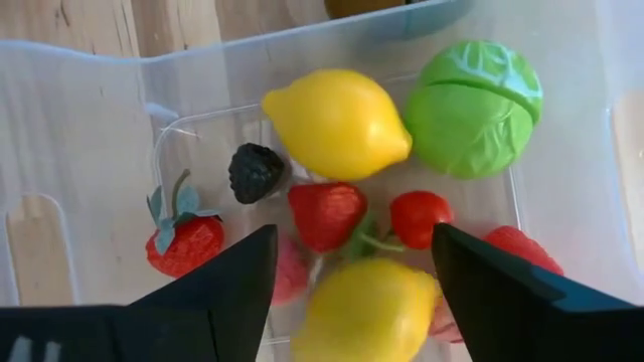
Q: fingertip offset to the green ball in gripper frame, in cm? Roughly is fine.
4 cm to the right, 4 cm up and 2 cm forward.
Q: fingertip offset to the yellow lemon in gripper frame, in cm? Roughly is fine.
0 cm to the right, 3 cm down and 0 cm back.
Q: fingertip offset to the dark berry in gripper frame, in cm? Roughly is fine.
4 cm to the left, 1 cm up and 4 cm forward.
